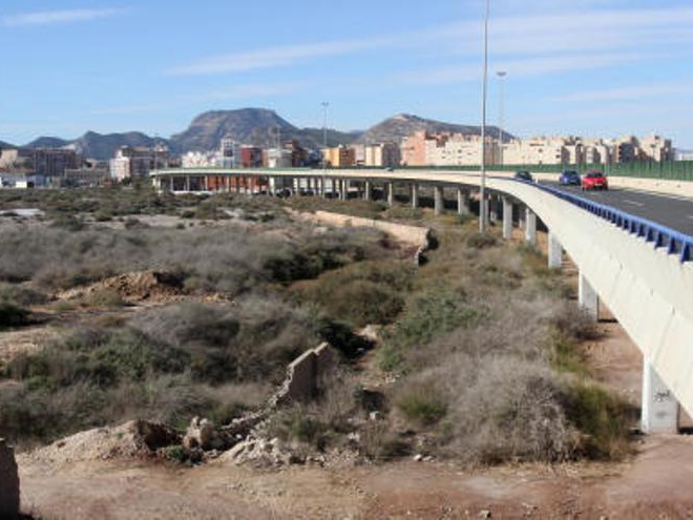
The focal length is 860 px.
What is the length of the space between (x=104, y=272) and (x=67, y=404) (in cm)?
2176

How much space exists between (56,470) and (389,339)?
1120 centimetres

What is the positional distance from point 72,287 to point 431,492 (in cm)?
2713

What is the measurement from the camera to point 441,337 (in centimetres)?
2207

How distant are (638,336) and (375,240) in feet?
149

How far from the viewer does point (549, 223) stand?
104ft

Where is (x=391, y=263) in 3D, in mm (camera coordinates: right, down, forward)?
(2319, 164, 44785)

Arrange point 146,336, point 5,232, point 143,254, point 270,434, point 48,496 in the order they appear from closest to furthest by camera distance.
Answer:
point 48,496 → point 270,434 → point 146,336 → point 143,254 → point 5,232

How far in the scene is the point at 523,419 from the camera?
15.0 m

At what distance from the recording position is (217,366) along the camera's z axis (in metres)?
22.0

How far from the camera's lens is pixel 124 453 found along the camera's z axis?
1514cm

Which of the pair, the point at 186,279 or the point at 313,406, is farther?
the point at 186,279

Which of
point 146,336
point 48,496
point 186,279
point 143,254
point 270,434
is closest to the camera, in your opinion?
point 48,496

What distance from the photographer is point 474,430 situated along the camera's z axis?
15.4m

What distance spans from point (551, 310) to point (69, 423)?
13854 mm

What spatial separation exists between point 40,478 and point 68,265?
92.8ft

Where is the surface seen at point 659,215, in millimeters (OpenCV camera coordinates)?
(9383, -1321, 25504)

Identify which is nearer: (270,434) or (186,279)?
(270,434)

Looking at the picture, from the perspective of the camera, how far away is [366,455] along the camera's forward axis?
15311mm

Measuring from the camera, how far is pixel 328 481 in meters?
14.2

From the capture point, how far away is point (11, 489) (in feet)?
39.6

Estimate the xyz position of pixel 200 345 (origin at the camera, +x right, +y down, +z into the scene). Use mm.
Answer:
(-3880, 2258, 23130)

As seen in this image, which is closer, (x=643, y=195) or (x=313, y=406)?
(x=313, y=406)
